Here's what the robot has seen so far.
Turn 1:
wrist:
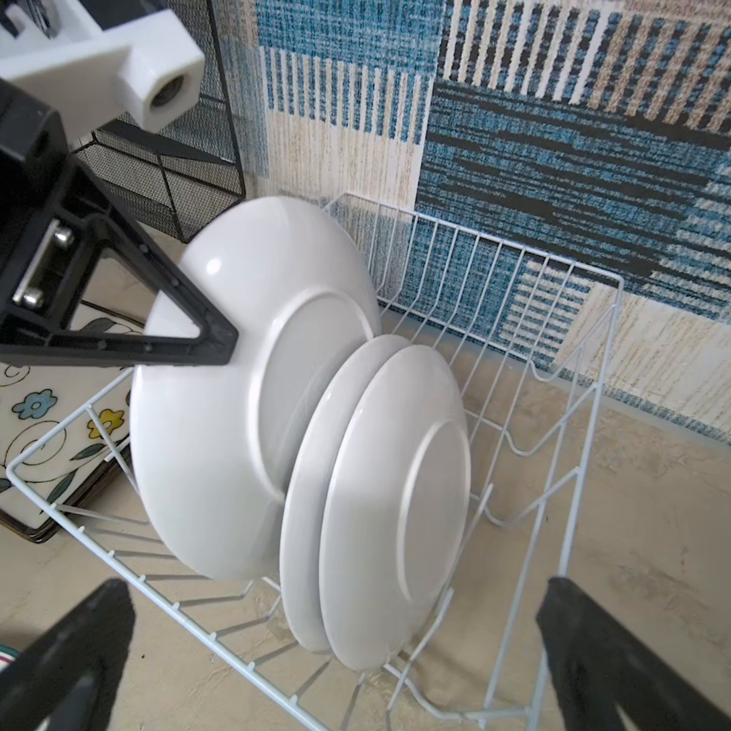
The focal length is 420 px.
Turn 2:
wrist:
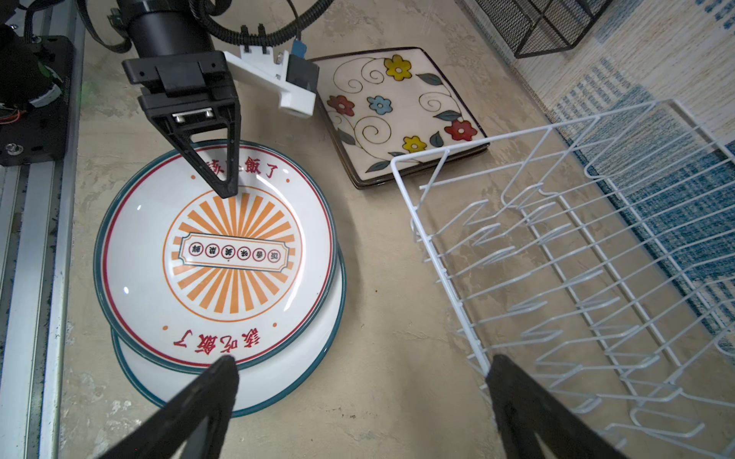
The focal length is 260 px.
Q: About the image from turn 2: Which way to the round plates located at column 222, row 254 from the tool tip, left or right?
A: Left.
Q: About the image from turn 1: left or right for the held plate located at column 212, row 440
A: Left.
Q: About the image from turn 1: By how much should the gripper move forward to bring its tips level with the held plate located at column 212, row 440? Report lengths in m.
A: 0.10 metres.
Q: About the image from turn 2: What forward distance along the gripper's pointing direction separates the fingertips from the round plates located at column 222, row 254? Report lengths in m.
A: 0.17 metres.
